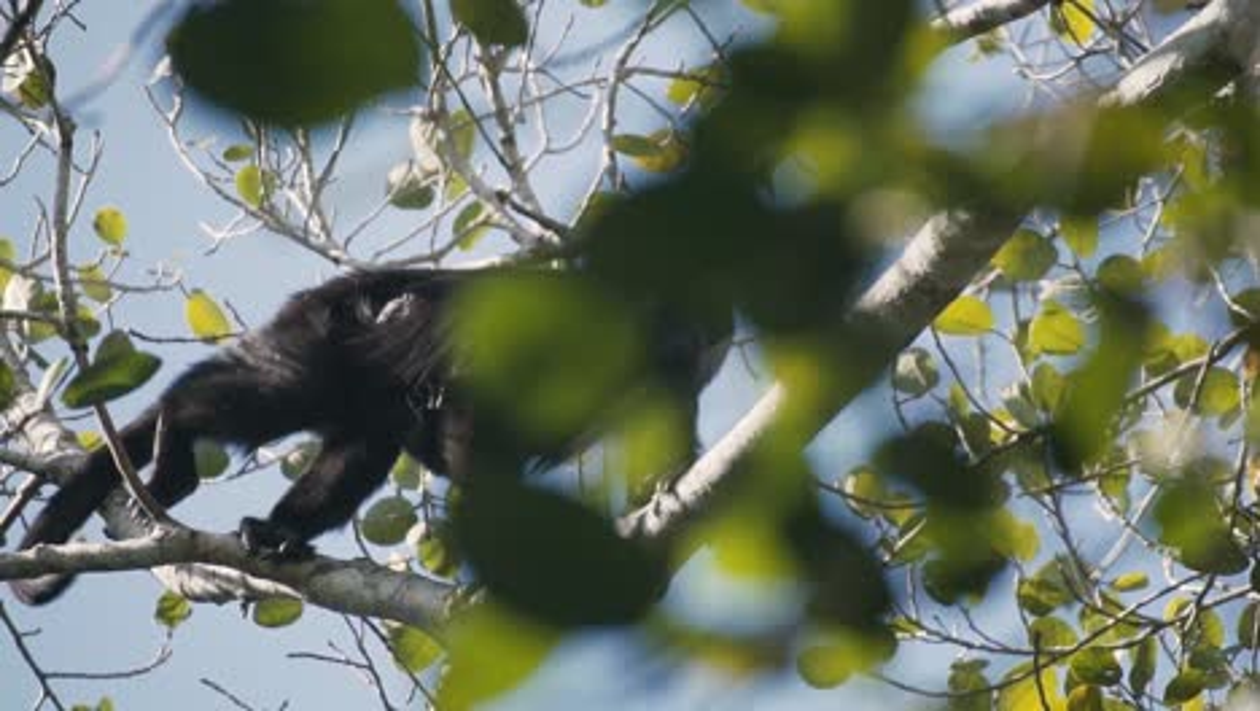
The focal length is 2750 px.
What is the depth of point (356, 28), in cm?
179.8
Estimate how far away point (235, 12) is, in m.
1.803
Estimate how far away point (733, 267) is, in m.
1.802
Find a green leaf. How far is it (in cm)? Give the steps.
Pixel: (111, 373)
Opposite edges: (65, 402), (146, 354)
Size in the image = √((146 - 65)² + (402 - 354)²) = 94 px
Actual size ≈ 9.0 cm
Distance = focal length × actual size / size in the image = 2750 × 9.0 / 94 = 263.3 cm
